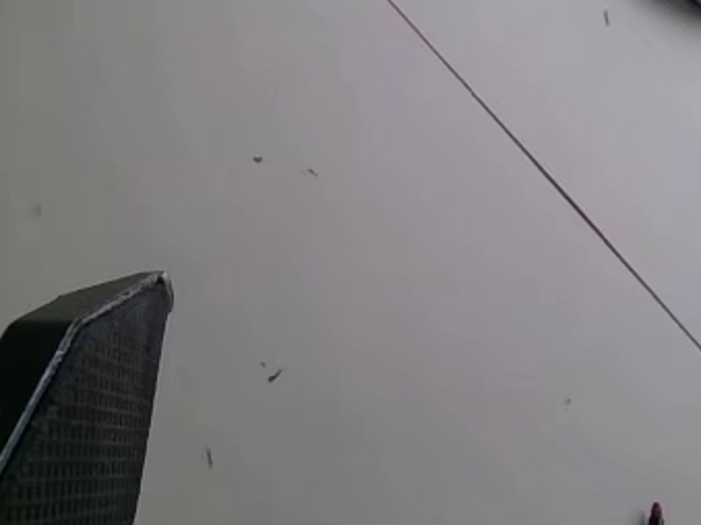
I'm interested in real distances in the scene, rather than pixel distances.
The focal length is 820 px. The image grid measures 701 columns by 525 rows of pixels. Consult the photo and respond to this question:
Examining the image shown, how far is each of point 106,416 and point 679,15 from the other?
1.477ft

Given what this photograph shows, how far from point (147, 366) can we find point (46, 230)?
0.427ft

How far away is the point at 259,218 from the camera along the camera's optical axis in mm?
241

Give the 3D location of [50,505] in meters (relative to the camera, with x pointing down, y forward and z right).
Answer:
(0.020, 0.066, -0.025)

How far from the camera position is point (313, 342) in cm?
22.4

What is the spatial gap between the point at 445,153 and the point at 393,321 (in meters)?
0.081

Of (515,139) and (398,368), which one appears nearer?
(398,368)

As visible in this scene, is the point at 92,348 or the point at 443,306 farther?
the point at 443,306

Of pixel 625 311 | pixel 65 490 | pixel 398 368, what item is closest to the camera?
pixel 65 490

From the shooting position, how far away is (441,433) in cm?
22.4

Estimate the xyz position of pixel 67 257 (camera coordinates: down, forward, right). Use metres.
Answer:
(-0.001, 0.208, -0.073)

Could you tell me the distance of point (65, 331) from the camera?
0.073 metres

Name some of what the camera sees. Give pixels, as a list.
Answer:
- matt pale bench (360, 284)

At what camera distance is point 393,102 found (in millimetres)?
299

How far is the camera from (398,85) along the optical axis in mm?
306

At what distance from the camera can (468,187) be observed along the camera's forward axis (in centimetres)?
28.9

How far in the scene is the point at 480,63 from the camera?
0.336 meters

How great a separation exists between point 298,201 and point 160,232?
0.047m
